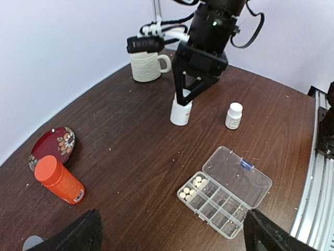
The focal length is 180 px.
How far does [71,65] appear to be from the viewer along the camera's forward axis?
0.511 meters

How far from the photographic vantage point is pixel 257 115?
0.427 metres

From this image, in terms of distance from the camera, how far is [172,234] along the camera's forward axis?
260 millimetres

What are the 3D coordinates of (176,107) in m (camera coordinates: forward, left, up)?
(0.285, -0.007, 0.037)

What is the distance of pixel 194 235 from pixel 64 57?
0.618 meters

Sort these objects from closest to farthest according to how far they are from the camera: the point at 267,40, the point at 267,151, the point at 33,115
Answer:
the point at 267,151
the point at 33,115
the point at 267,40

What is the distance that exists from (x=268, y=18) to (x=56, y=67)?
73.3cm

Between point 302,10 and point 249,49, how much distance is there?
0.263m

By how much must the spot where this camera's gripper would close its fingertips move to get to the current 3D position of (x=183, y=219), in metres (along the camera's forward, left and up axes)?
(0.184, -0.019, -0.099)

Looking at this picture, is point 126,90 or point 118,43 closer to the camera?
point 126,90

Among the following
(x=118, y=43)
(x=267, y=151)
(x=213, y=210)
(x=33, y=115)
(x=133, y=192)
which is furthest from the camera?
(x=118, y=43)

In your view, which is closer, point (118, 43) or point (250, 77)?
point (250, 77)

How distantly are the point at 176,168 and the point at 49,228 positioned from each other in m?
0.302

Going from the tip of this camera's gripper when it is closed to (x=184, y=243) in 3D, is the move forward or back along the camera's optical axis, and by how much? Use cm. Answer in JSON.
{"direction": "forward", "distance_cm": 15.6}

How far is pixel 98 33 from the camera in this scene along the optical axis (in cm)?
53.9

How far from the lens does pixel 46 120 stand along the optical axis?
1.660 feet

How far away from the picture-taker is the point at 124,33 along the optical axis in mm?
630

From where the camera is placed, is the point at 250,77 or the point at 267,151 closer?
the point at 267,151

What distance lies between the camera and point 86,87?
0.595 meters

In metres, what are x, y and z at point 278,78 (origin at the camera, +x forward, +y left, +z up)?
(0.574, -0.411, 0.201)

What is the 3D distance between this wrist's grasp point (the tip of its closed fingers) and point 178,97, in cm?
20.1

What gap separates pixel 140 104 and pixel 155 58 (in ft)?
0.544

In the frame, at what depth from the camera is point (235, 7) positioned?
0.544ft

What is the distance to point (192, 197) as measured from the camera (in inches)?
11.71

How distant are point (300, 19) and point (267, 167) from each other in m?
0.487

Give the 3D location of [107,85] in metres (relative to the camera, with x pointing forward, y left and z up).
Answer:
(0.584, 0.229, 0.163)

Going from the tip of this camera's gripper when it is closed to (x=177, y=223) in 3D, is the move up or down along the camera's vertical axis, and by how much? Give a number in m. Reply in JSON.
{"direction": "down", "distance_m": 0.106}
